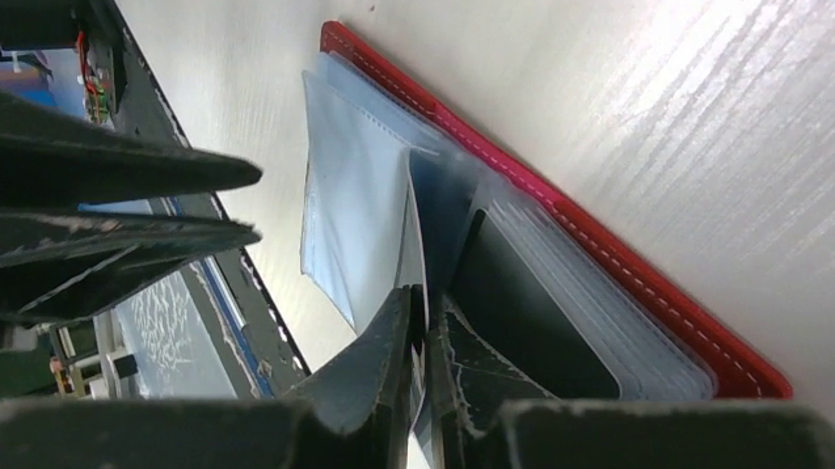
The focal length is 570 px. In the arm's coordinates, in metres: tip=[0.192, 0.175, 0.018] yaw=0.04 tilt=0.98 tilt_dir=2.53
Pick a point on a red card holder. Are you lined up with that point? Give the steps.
Red card holder: pixel (750, 379)
Spot straight below the gripper: (468, 278)
Gap right in the image ≈ 0.076 m
Gap up in the image ≈ 0.010 m, ignoring height (the point only appears below the landing spot because of the viewpoint)
Image right, in the arm's axes = (cos(yaw), sin(yaw)) = (cos(0.04), sin(0.04)) = (0.999, 0.040)
Image up, in the arm's axes = (-sin(yaw), cos(yaw)) = (-0.040, 0.999)
Move = gap right × image right + gap up × image up = 0.076 × (0.999, 0.040) + 0.010 × (-0.040, 0.999) = (0.076, 0.013) m
New position = tip + move = (0.192, 0.175) + (0.076, 0.013) = (0.268, 0.188) m
Distance to move = √(0.076² + 0.013²) = 0.077 m
Lined up (within 0.02 m)? 0.077 ≥ 0.02, so no
